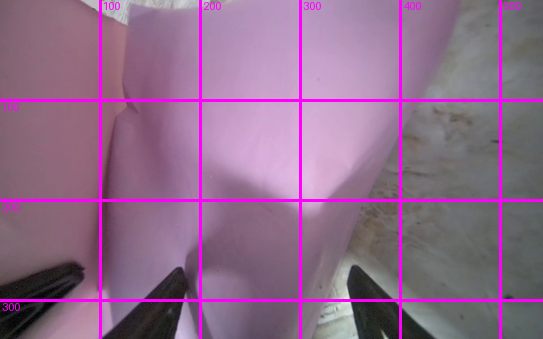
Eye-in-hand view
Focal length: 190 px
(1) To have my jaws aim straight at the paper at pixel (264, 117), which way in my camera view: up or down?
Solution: up
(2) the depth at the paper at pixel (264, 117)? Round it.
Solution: approximately 6 cm
